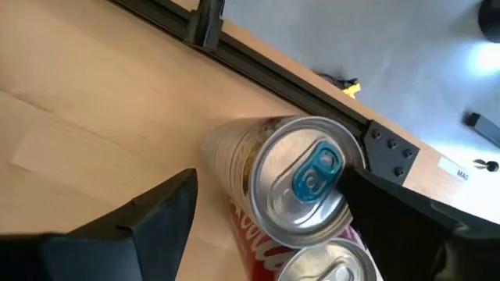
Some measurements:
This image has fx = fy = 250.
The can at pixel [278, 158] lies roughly 0.013 metres from the fingertips.
